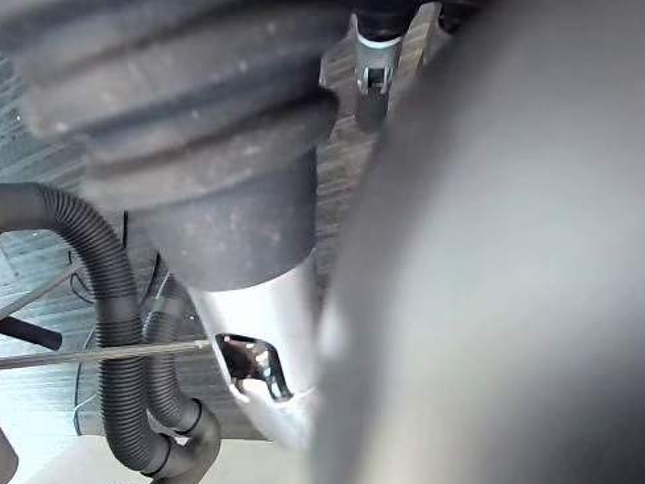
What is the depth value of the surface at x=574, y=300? 4.1 cm.
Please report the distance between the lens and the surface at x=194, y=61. 3.2 cm.
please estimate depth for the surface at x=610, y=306 3.8 cm.
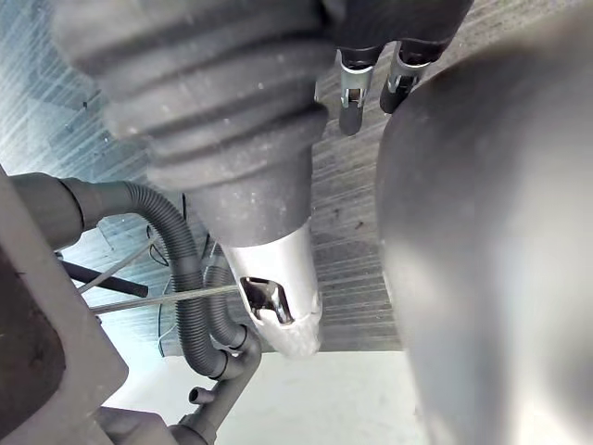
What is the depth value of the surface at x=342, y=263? 72.0 cm.
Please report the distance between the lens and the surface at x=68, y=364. 21.4 cm.
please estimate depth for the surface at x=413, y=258 5.1 cm.
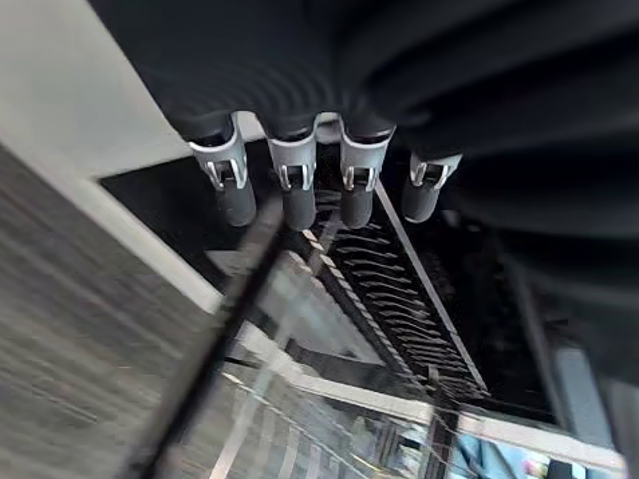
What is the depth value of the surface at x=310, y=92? 7.6 cm.
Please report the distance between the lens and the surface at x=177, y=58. 7.5 cm.
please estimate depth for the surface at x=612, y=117 6.6 cm.
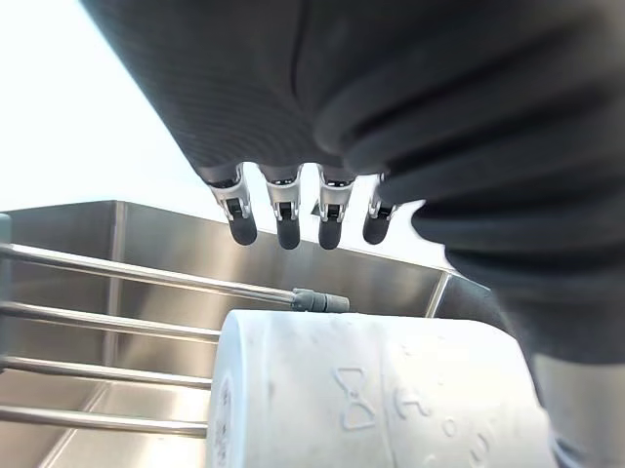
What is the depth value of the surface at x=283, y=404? 7.2 cm.
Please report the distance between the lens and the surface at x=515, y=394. 9.4 cm.
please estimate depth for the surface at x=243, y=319 9.1 cm.
